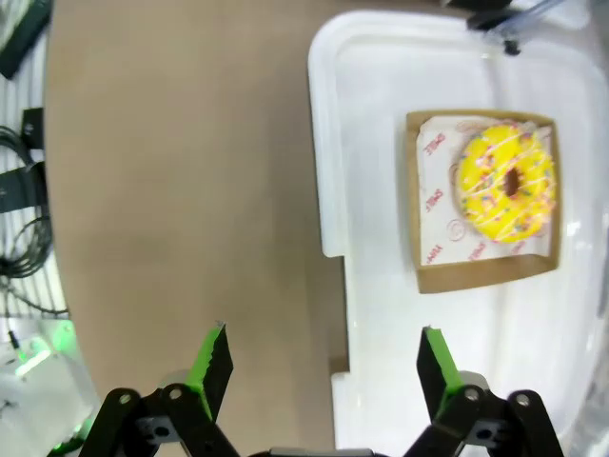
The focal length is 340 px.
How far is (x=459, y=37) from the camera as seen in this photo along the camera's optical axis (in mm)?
224

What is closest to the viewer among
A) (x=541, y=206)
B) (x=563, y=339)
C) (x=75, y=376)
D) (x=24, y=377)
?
(x=541, y=206)

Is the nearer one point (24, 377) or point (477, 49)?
point (477, 49)

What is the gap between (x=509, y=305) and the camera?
28.3 centimetres

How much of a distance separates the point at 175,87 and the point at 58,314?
1.353ft

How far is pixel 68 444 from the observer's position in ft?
1.362

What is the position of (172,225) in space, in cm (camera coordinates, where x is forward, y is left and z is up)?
(26.4, 10.7, 0.9)

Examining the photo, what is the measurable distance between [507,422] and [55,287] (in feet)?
1.828

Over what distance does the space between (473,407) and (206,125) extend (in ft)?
0.820

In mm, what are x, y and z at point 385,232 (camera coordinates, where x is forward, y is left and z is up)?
(266, -63, 3)

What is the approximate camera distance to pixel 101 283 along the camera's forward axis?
27.0 cm

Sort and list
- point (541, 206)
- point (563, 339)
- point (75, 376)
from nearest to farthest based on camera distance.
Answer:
1. point (541, 206)
2. point (563, 339)
3. point (75, 376)

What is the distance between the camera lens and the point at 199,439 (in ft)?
0.245

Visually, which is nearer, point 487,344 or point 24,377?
point 487,344

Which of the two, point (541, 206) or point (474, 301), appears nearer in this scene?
point (541, 206)

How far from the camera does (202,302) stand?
10.87 inches

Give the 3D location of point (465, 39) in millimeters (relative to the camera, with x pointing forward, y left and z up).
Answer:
(225, -130, 159)

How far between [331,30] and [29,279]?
0.536 metres

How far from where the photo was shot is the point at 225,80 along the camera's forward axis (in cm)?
24.5

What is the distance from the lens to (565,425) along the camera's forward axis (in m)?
0.311

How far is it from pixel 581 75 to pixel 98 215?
19.12 inches

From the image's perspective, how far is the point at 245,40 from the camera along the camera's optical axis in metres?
0.239

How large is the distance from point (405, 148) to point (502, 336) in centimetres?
20.7
